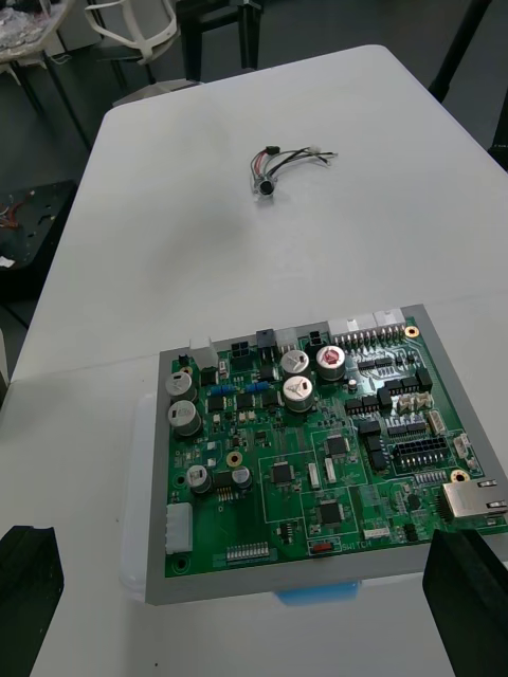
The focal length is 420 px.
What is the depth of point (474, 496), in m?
0.201
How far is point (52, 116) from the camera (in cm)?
323.0
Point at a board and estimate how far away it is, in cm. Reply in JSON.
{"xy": [333, 476], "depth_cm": 22.7}
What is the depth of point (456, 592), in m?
0.086
